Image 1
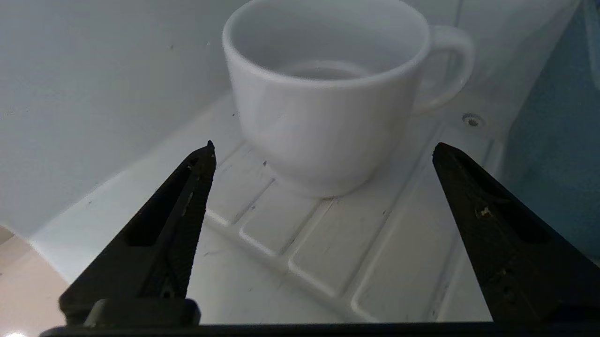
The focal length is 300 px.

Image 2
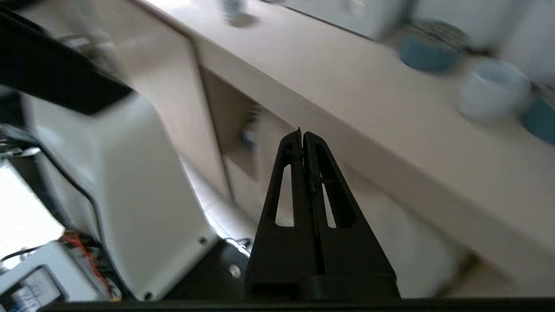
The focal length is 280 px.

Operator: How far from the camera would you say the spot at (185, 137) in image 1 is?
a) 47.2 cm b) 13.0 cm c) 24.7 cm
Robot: c
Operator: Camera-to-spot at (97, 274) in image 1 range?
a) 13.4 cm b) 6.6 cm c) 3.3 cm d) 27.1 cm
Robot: b
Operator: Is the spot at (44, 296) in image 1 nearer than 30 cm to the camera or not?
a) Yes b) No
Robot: a
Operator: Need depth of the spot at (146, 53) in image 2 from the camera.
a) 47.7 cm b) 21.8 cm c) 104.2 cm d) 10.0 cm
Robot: c
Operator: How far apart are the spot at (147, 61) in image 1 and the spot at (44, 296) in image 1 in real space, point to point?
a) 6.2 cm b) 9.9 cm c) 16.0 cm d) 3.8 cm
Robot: c
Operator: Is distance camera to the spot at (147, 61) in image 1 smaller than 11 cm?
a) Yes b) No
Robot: b
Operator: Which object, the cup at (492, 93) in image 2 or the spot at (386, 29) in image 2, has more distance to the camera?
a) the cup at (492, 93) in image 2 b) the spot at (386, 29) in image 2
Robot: b
